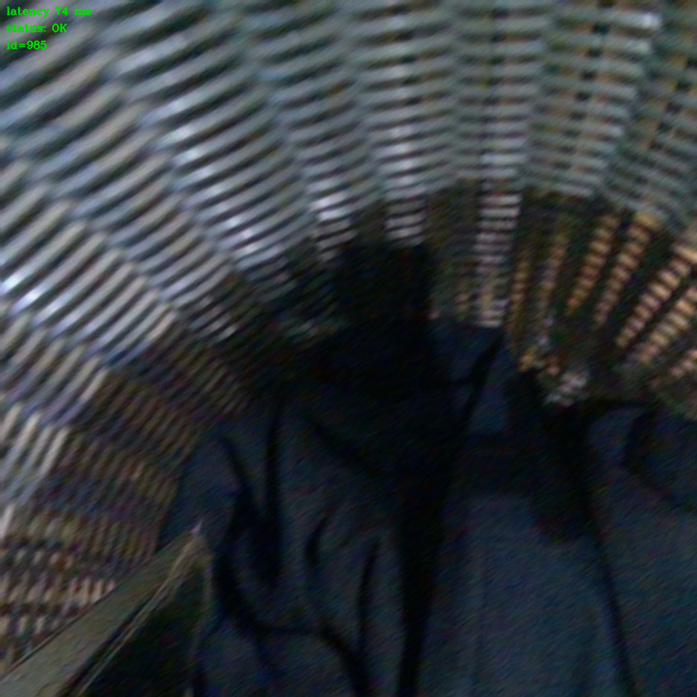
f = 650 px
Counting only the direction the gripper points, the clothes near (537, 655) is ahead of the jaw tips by 9 cm.
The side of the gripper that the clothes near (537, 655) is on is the right.
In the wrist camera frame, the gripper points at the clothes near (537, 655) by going down.
